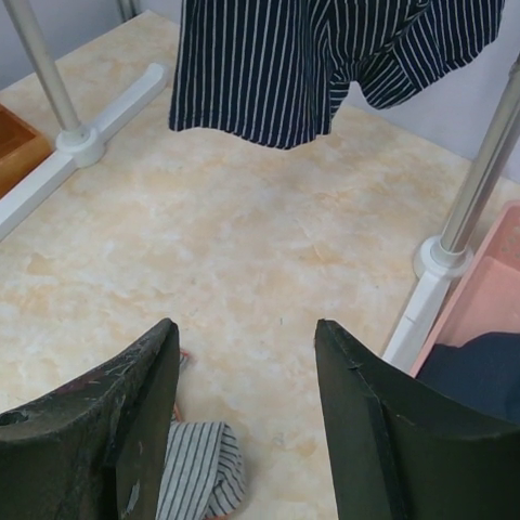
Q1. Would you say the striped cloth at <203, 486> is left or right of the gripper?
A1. left

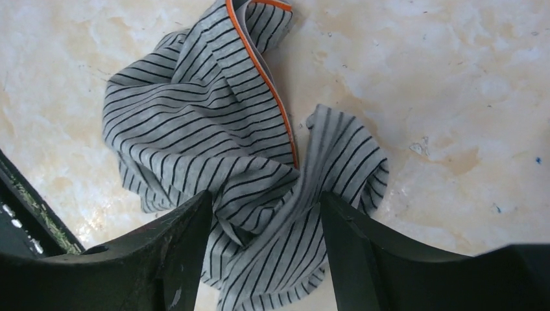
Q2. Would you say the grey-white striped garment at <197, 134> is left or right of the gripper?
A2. left

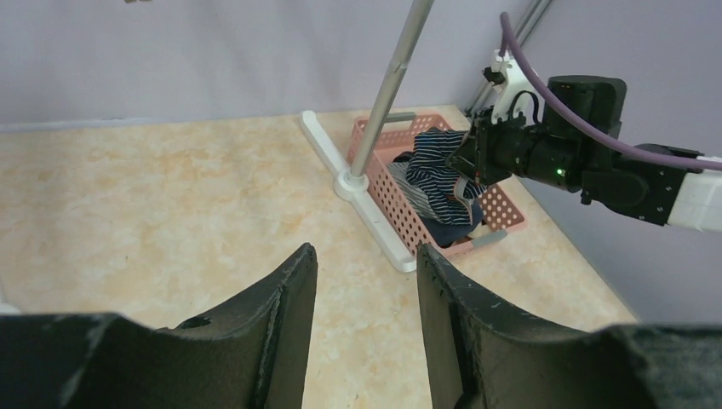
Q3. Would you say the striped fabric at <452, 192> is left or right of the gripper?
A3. right

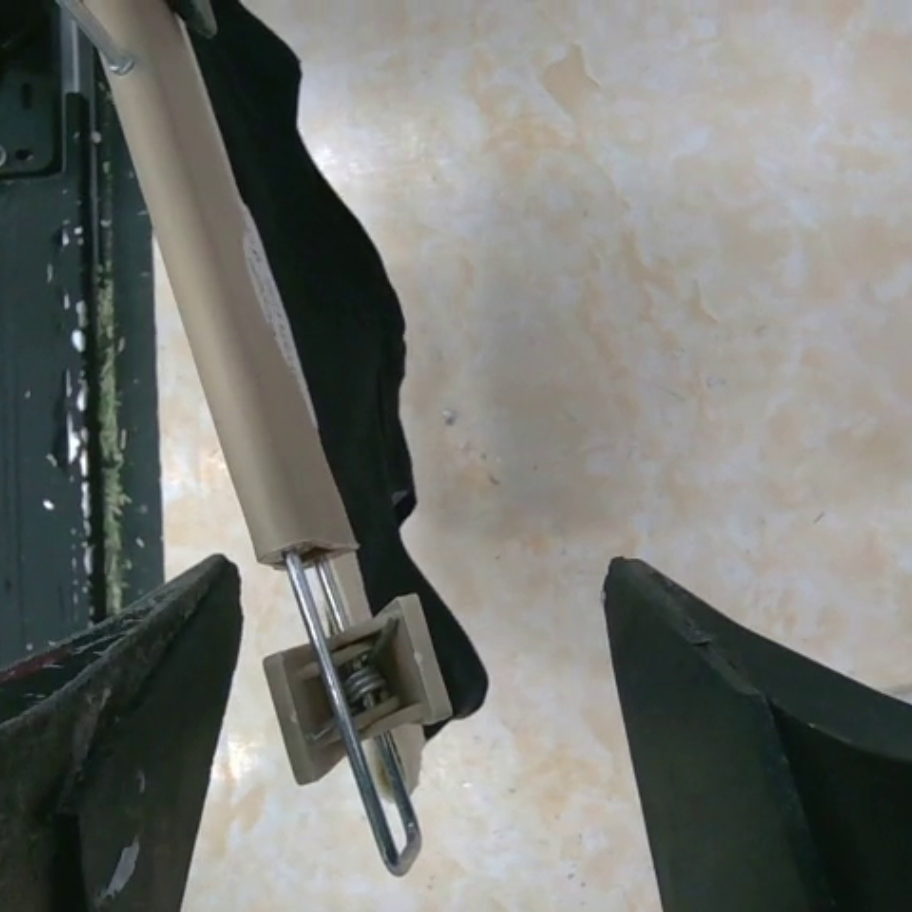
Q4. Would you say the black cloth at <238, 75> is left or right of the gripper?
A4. left

